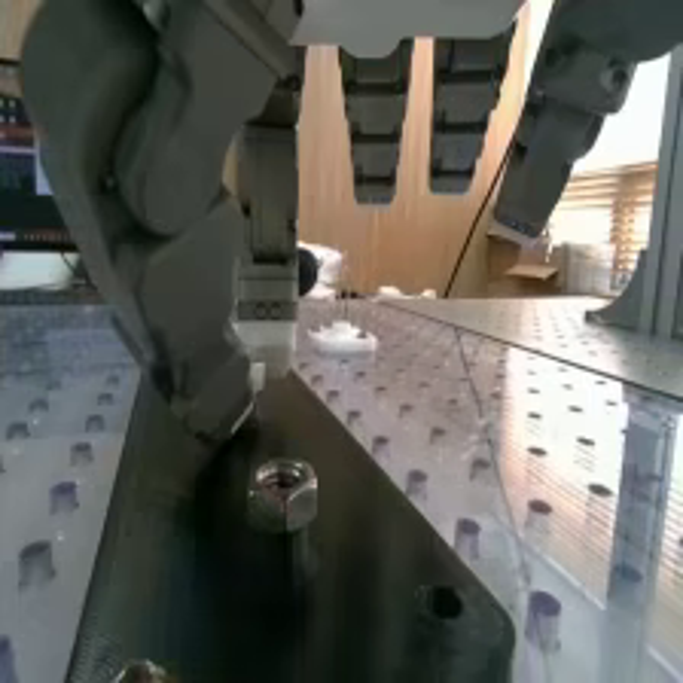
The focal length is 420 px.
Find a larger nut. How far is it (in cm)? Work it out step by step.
Position in the image: (282, 495)
Edge pixels: (251, 497), (315, 497)
Size in the image = 315 − 251 = 64 px
Physical size ≈ 1.2 cm
Depth = focal length × physical size ÷ size in the image = 420 × 1.2 ÷ 64 = 7.9 cm
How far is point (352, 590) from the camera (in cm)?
7.8
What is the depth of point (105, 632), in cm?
6.9
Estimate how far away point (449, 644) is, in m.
0.069
